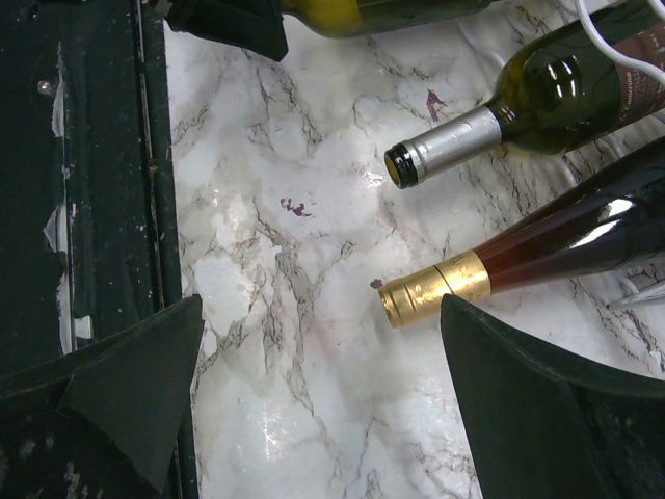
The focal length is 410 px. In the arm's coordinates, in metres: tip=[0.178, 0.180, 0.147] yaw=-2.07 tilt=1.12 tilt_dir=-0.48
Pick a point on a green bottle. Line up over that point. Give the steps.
Green bottle: at (562, 96)
Where the gripper would land: (337, 329)
Error right in the picture: about 0.140 m
Error up in the picture: about 0.128 m
Picture right, in the arm's axes = (cos(yaw), sin(yaw)) = (cos(-2.07), sin(-2.07)) = (-0.479, -0.878)
Picture up, in the arm's axes = (-sin(yaw), cos(yaw)) = (0.878, -0.479)
Move = error right * picture right + error up * picture up = 0.140 * (-0.479, -0.878) + 0.128 * (0.878, -0.479) = (0.045, -0.184) m
Goal = tip + move = (0.178, 0.180) + (0.045, -0.184) = (0.223, -0.004) m
Length of the move = sqrt(0.045^2 + (-0.184)^2) = 0.189 m
Lined up to begin with (within 0.02 m)? 0.189 >= 0.02, so no
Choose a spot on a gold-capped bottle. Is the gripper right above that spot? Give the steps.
Gold-capped bottle: at (606, 226)
Where the gripper would land: (337, 329)
Error right in the picture: about 0.156 m
Error up in the picture: about 0.050 m
Picture right, in the arm's axes = (cos(yaw), sin(yaw)) = (cos(-2.07), sin(-2.07)) = (-0.479, -0.878)
Picture up, in the arm's axes = (-sin(yaw), cos(yaw)) = (0.878, -0.479)
Move = error right * picture right + error up * picture up = 0.156 * (-0.479, -0.878) + 0.050 * (0.878, -0.479) = (-0.031, -0.161) m
Goal = tip + move = (0.178, 0.180) + (-0.031, -0.161) = (0.147, 0.019) m
Length of the move = sqrt((-0.031)^2 + (-0.161)^2) = 0.164 m
Lined up (within 0.02 m)? 0.164 >= 0.02, so no
